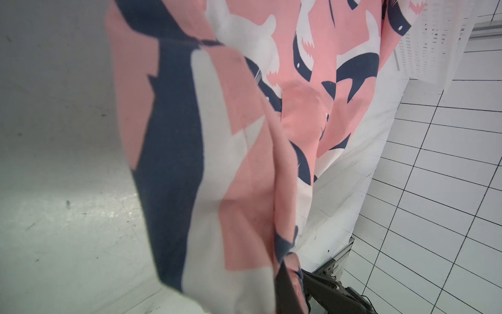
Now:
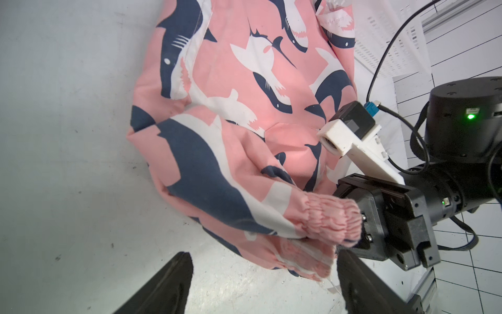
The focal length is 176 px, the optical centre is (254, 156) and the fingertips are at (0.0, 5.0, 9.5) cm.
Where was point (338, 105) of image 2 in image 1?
[353, 94]
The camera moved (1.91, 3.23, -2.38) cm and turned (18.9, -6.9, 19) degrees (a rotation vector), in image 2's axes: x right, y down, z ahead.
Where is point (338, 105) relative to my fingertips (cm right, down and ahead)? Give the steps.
Same point in image 1: (353, 94)
Lens distortion: small, but non-square pixels can throw off triangulation
Depth ≈ 28.3 cm
Right of the camera ≈ 13.5 cm
Down from the camera ≈ -7.7 cm
Offset = (right, down, depth) - fingertips = (13.5, -7.7, 28.3) - (0.0, 5.0, 9.5) = (13.5, -12.7, 18.8) cm
If I closed now, would that point be between the fingertips? no
